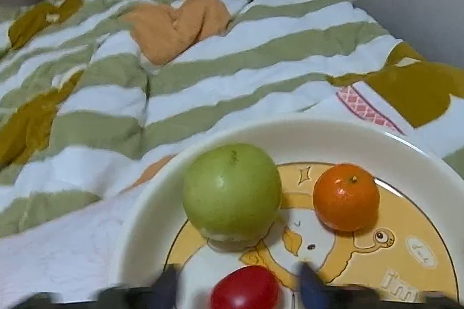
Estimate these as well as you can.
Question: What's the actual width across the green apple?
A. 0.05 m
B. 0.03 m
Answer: A. 0.05 m

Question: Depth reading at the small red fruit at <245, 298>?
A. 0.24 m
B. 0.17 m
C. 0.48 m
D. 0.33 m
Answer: B. 0.17 m

